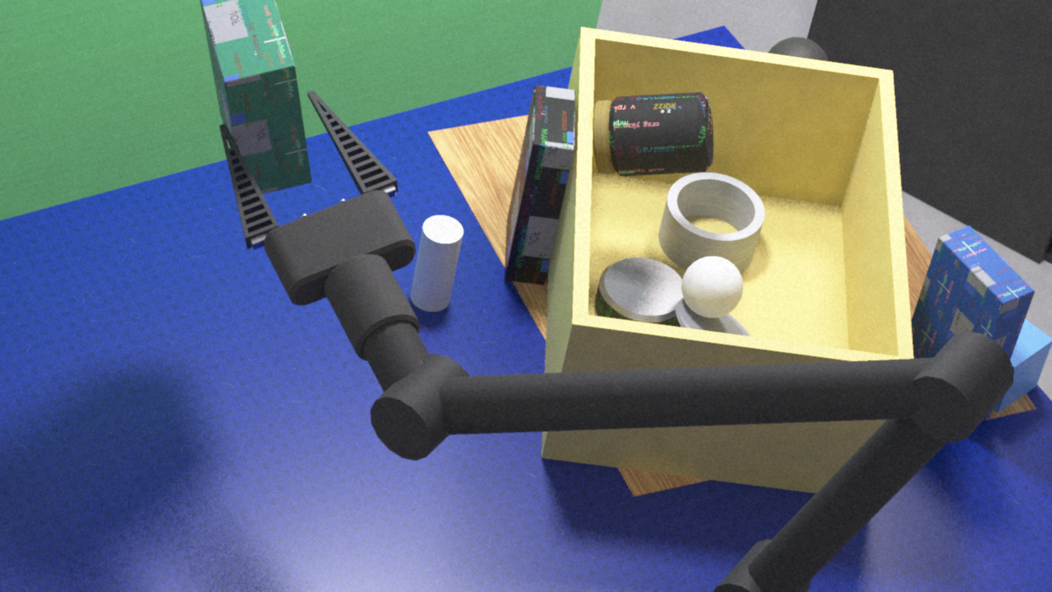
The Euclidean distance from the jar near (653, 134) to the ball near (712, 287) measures 0.15 metres.
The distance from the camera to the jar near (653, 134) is 3.10 metres.
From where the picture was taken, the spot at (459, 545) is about 2.96 metres away.
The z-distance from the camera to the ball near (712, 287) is 3.12 metres.
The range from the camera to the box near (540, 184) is 3.12 metres.
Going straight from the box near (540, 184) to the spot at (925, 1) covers 1.59 metres.
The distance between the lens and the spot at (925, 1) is 4.59 metres.
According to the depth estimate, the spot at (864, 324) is 3.14 metres from the camera.
